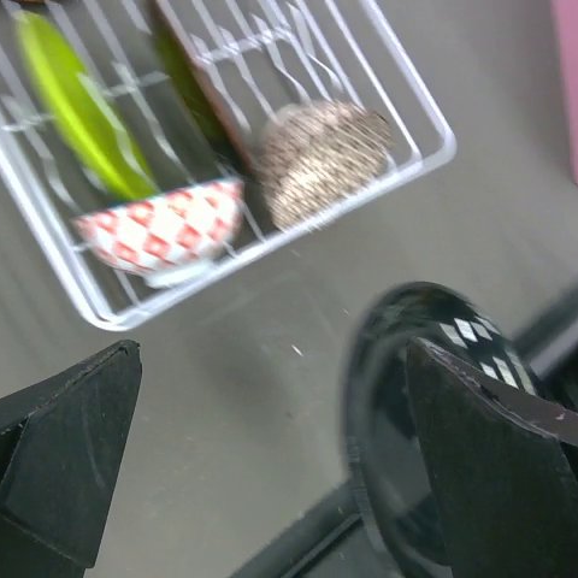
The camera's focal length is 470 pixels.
Q: The beige patterned bowl seen at (324, 149) — how wide is it in reality (centimetres)? Reply in plain English.
A: Looks like 10.6 centimeters.
Q: Which one is closer to the lens, the beige patterned bowl seen at (324, 149) or the dish rack, in this image? Reply in plain English.
A: It looks like the beige patterned bowl is nearer.
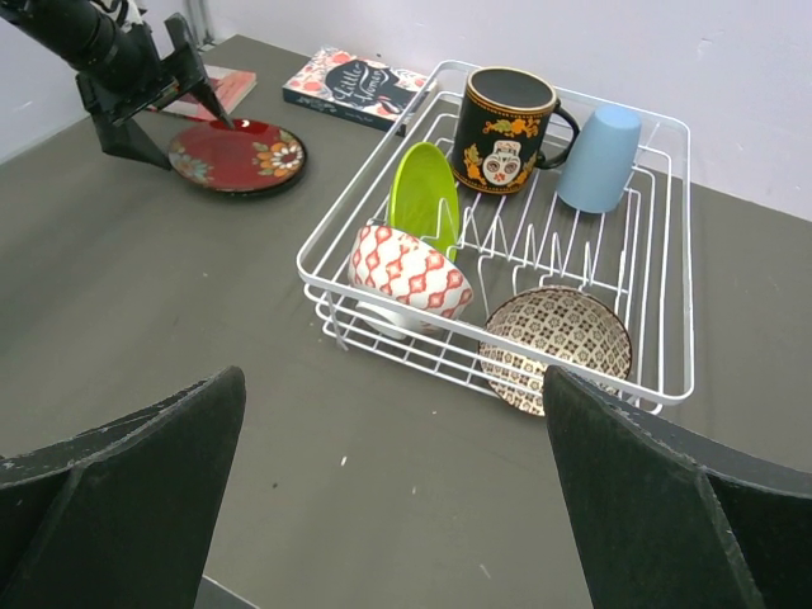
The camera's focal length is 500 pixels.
Q: Which one is closer to the lens, the lime-green plate or the rack, in this image? Reply in plain English.
A: It looks like the lime-green plate is nearer.
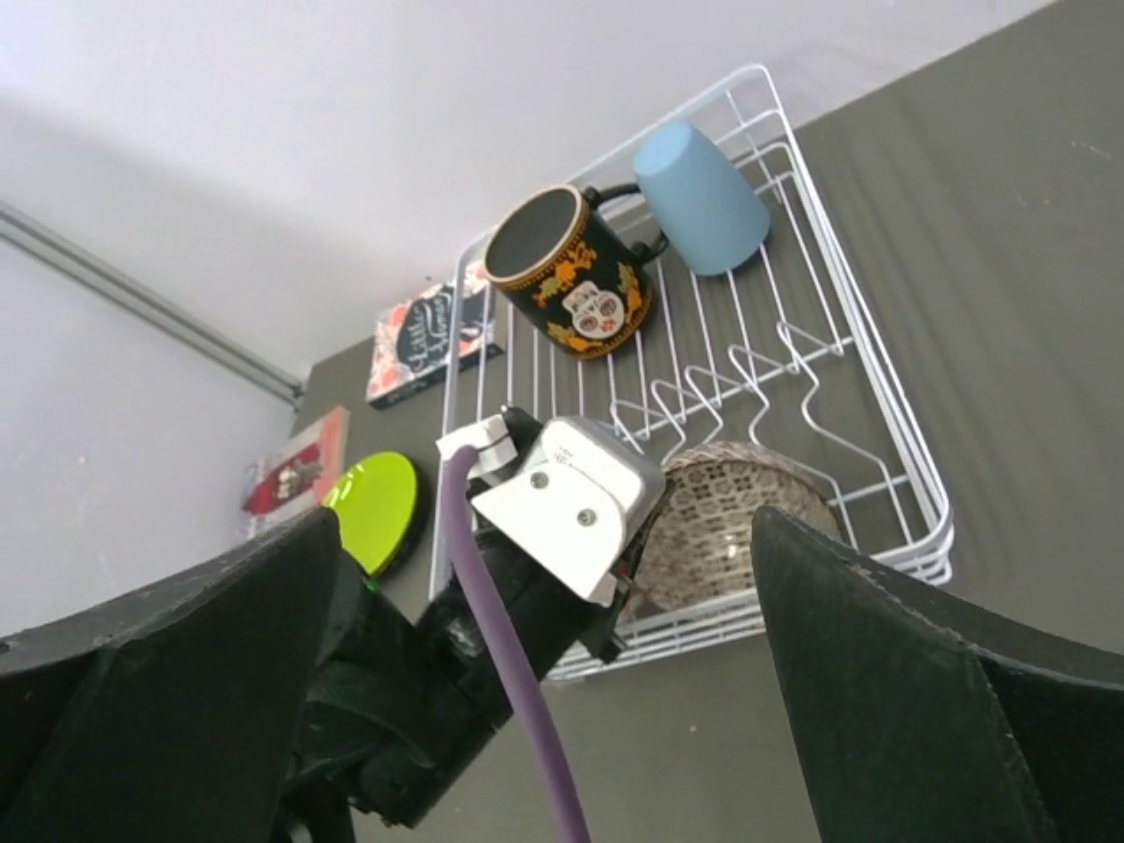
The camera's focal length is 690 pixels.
Q: Which one is closer to the lens, the lime-green plate or the pale blue cup, in this image? Reply in plain English.
A: It looks like the pale blue cup is nearer.
